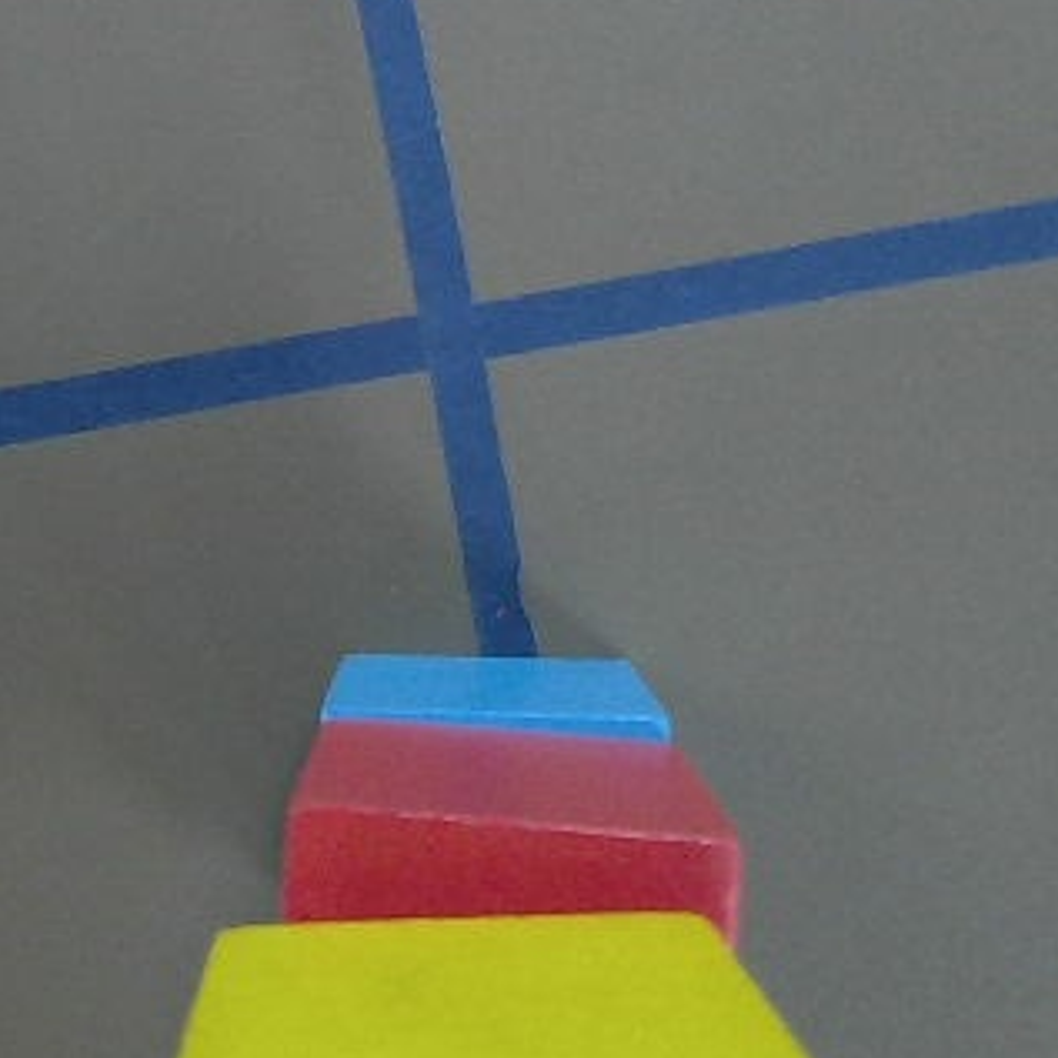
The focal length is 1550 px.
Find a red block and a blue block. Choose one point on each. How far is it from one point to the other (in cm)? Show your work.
Red block: pixel (418, 822), depth: about 18.5 cm
Blue block: pixel (492, 692), depth: about 23.7 cm
Difference across the image: about 1.4 cm
Depth difference = 23.7 - 18.5 = 5.2 cm
Total distance = sqrt(difference across the image^2 + depth difference^2) = sqrt(1.4^2 + 5.2^2) = 5.4 cm
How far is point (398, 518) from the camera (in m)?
0.270
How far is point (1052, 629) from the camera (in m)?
0.265
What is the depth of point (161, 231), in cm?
27.4
